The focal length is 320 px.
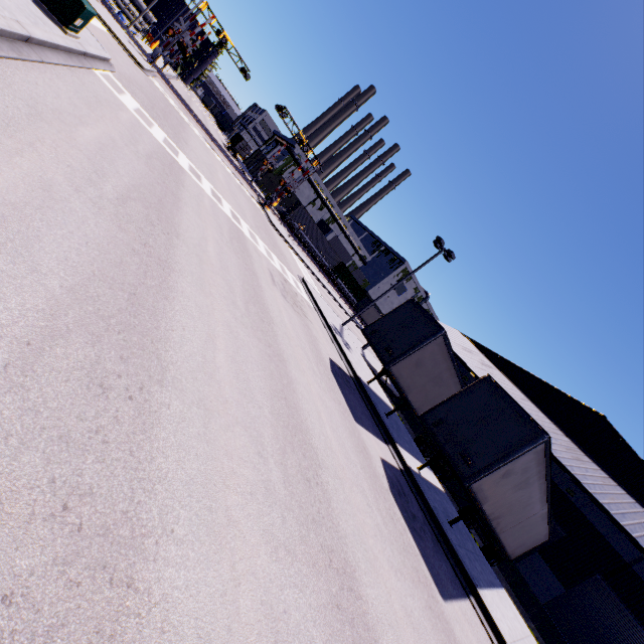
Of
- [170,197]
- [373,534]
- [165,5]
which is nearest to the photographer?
[373,534]

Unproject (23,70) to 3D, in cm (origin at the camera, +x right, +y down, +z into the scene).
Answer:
(-609, -513, 657)

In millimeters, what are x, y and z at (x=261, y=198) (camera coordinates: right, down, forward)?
(-8396, -16999, 44406)

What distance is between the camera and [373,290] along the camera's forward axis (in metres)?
72.4

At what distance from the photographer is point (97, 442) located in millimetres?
2881

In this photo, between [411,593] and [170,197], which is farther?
[170,197]

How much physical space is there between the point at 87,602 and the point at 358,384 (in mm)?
14208

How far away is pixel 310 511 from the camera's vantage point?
509 centimetres

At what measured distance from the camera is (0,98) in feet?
17.0

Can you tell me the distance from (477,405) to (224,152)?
1726 inches

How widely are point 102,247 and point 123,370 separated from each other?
7.75 feet

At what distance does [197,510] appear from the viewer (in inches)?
131

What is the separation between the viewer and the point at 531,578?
18.6 m

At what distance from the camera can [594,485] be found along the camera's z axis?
632 inches

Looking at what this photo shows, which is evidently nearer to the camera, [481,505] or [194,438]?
[194,438]

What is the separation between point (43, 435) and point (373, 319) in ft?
162

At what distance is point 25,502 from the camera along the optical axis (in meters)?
2.19

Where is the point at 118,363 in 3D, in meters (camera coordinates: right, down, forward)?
(-2.33, 0.48, 3.68)

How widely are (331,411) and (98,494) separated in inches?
289

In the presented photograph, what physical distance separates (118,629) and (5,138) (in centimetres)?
617

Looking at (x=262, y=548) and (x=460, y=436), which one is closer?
(x=262, y=548)

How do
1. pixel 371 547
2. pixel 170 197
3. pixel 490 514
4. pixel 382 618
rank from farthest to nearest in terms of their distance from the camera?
pixel 490 514
pixel 170 197
pixel 371 547
pixel 382 618

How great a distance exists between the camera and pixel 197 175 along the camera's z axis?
15820 millimetres
